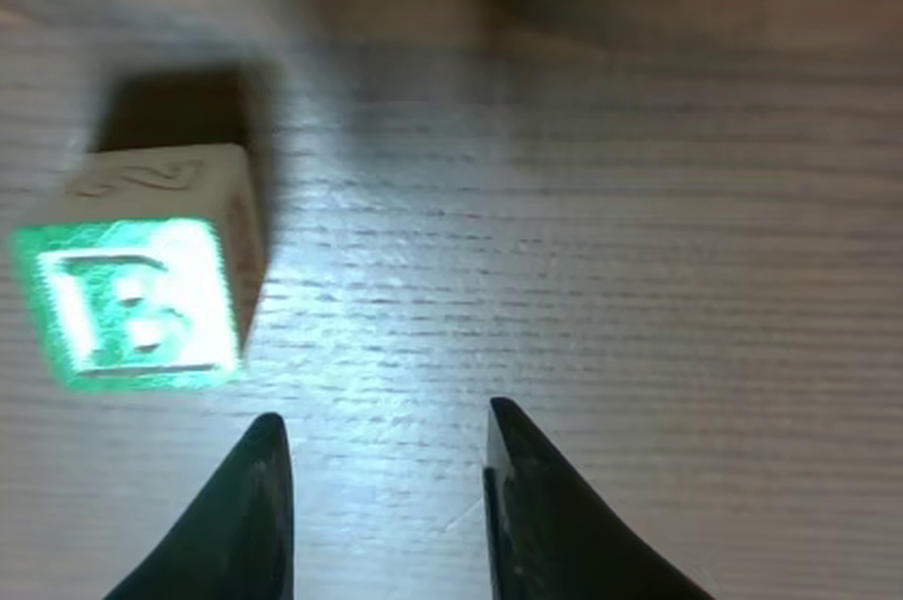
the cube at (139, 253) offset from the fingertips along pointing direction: 0.017 meters
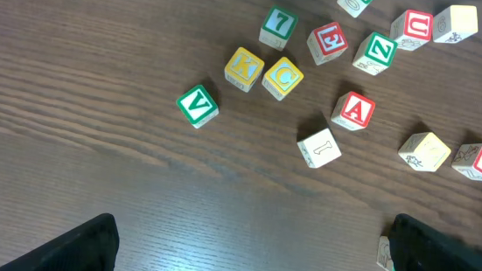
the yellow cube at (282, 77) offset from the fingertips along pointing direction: 0.207 meters
